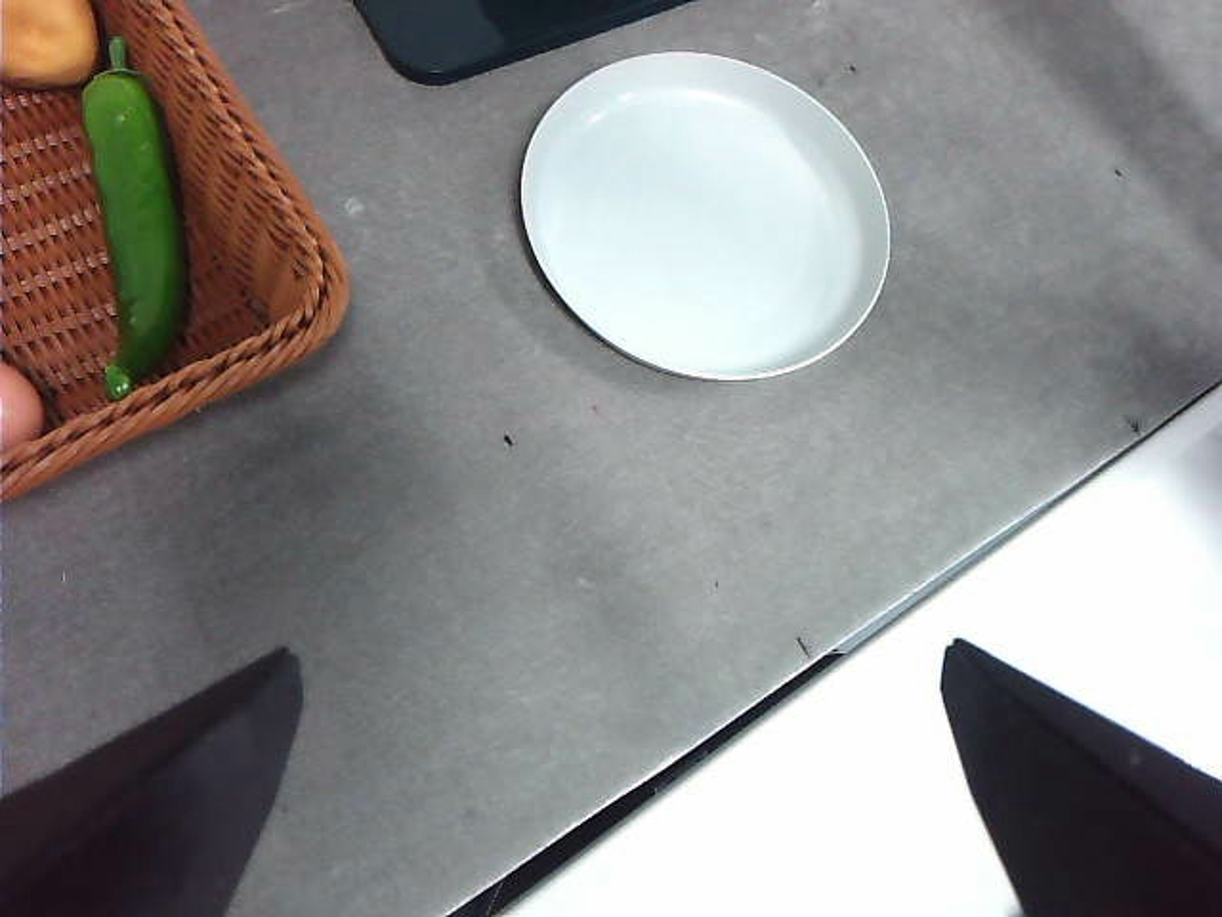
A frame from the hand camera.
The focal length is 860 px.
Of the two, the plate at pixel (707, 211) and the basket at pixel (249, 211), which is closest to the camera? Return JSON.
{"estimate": "basket"}

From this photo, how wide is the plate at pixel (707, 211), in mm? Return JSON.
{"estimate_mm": 188}

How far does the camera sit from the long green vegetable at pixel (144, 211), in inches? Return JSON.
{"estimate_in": 14.0}

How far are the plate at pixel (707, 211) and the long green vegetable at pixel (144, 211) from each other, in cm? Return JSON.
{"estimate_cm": 25.5}

